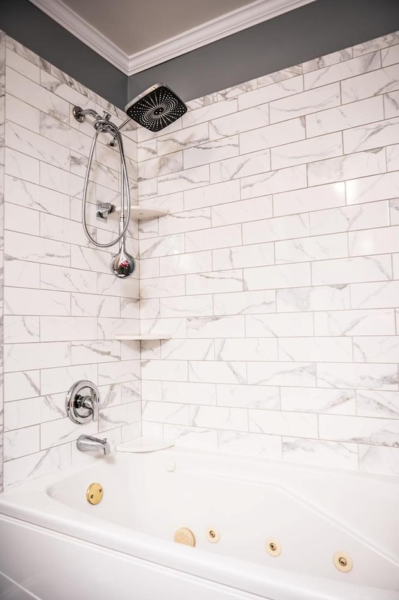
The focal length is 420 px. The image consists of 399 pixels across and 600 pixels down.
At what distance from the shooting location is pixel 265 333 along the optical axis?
1.94 metres

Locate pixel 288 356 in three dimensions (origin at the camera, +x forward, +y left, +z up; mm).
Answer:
(1881, -400, -253)

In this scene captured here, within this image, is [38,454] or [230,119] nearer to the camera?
[38,454]

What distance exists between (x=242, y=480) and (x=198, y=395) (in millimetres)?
479

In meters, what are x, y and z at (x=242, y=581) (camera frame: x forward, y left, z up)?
(1.01, -0.10, -0.68)

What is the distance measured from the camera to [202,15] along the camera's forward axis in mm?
2046

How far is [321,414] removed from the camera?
5.89ft

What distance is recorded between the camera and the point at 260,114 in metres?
2.01

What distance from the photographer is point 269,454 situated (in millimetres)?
1907

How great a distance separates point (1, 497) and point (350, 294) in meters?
1.56

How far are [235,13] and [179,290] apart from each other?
1380 millimetres

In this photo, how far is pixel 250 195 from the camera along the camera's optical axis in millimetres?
2013

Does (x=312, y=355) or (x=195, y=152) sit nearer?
(x=312, y=355)

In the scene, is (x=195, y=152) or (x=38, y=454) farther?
(x=195, y=152)

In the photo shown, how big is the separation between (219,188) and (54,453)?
1450 millimetres

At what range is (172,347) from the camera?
221 centimetres

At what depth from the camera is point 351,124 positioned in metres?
1.80

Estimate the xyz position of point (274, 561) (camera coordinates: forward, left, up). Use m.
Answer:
(1.62, -0.29, -1.01)

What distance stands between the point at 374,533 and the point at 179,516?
31.9 inches

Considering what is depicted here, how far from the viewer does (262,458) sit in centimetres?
191

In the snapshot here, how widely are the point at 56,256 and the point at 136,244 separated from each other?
0.58 meters
